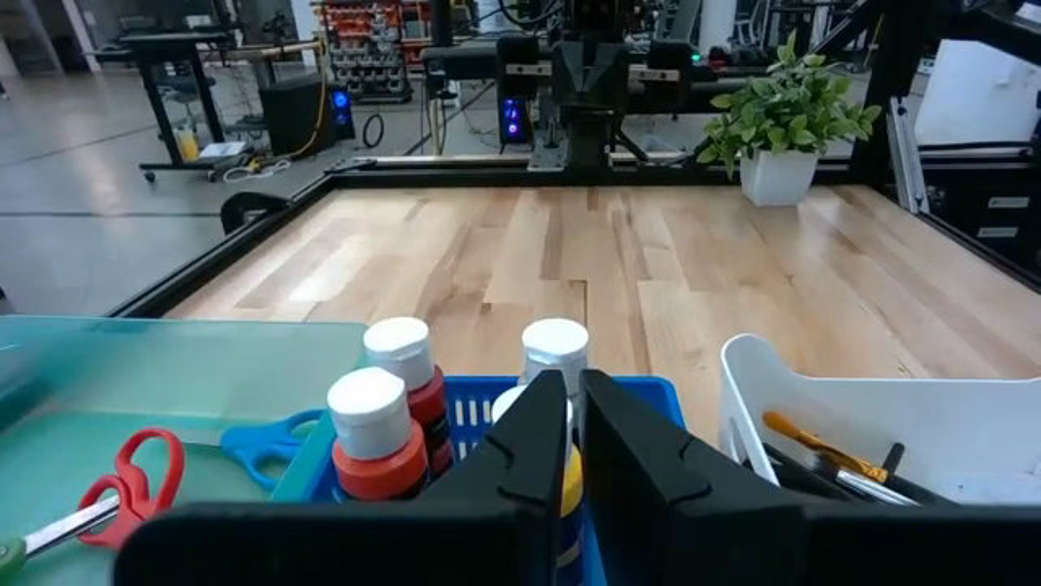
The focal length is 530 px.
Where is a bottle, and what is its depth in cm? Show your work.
Position in the image: (378, 446)
Edges: (337, 437), (421, 430)
Span in pixels = √((421 − 337)² + (437 − 430)²) = 84 px
Physical span ≈ 3.1 cm
Depth = focal length × physical span / span in pixels = 530 × 3.1 / 84 = 19.6 cm
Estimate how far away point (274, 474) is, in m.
0.284
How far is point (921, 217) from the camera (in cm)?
57.7
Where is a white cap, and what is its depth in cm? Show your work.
Position in the image: (366, 393)
Edges: (360, 370), (381, 456)
Span in pixels = √((381 − 360)² + (456 − 370)²) = 89 px
Physical span ≈ 3.2 cm
Depth = focal length × physical span / span in pixels = 530 × 3.2 / 89 = 19.1 cm
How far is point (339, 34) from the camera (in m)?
5.196
